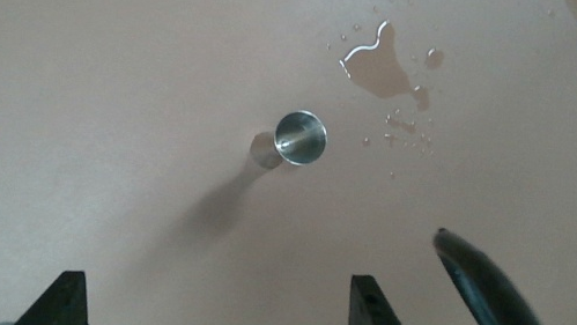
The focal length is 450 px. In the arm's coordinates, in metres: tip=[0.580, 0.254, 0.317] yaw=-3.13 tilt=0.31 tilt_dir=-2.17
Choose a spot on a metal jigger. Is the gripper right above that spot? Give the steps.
Metal jigger: at (282, 148)
Where the gripper would land: (184, 235)
Offset right in the image: about 0.084 m
Offset up in the image: about 0.081 m
Image right, in the arm's axes = (cos(yaw), sin(yaw)) = (cos(-3.13), sin(-3.13)) = (-1.000, -0.012)
Image up, in the arm's axes = (-sin(yaw), cos(yaw)) = (0.012, -1.000)
Move = offset right * image right + offset up * image up = 0.084 * (-1.000, -0.012) + 0.081 * (0.012, -1.000) = (-0.083, -0.082) m
Target = tip + move = (0.580, 0.254) + (-0.083, -0.082) = (0.497, 0.172) m
Distance to move = sqrt((-0.083)^2 + (-0.082)^2) = 0.117 m
Lined up (within 0.02 m)? 0.117 >= 0.02, so no
